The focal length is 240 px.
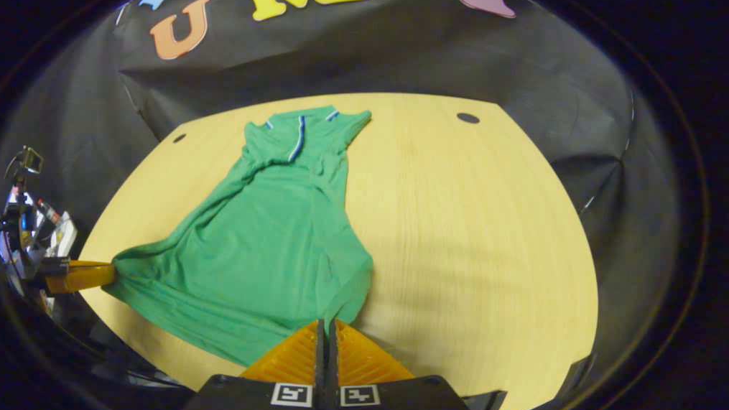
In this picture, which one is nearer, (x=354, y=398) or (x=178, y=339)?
(x=354, y=398)

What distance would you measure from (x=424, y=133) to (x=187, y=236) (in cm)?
43.9

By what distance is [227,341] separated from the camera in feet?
0.53

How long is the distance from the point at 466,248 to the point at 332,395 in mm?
220

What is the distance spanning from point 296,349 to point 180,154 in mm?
637

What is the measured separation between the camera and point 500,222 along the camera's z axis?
0.860 ft

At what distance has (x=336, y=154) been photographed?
14.39 inches

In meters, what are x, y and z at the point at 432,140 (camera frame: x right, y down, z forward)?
(0.124, -0.133, 0.398)

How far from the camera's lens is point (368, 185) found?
0.32 metres

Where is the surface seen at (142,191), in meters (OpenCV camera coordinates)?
(-0.528, -0.070, 0.385)

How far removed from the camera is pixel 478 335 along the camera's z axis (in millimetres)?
169

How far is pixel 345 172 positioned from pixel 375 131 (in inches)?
5.98

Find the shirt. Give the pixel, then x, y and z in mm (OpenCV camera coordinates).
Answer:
(262, 248), at (-117, 54, 250)

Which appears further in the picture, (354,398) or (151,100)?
(151,100)

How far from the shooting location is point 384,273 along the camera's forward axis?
0.737ft

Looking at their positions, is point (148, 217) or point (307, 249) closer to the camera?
point (307, 249)

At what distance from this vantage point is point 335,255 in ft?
0.74

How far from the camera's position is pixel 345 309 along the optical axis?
16.1 centimetres
